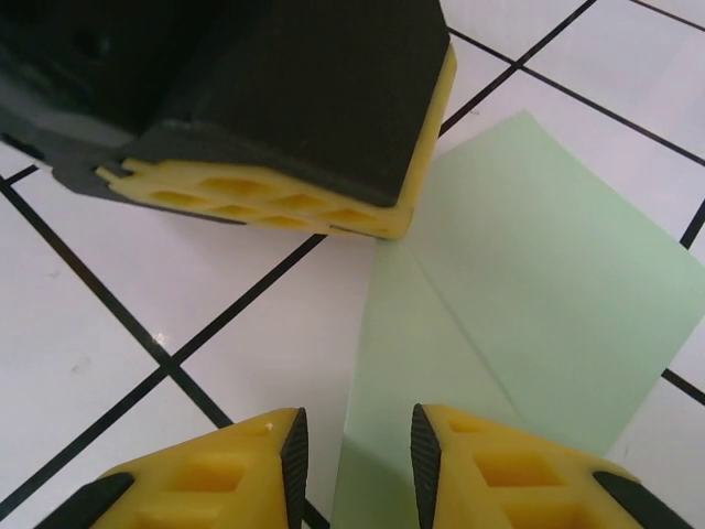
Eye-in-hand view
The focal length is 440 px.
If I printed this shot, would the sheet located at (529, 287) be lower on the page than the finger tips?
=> no
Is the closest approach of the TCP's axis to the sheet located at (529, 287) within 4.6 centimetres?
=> no
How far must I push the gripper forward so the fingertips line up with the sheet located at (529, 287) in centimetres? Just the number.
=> 6.1
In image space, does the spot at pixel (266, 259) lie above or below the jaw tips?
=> above
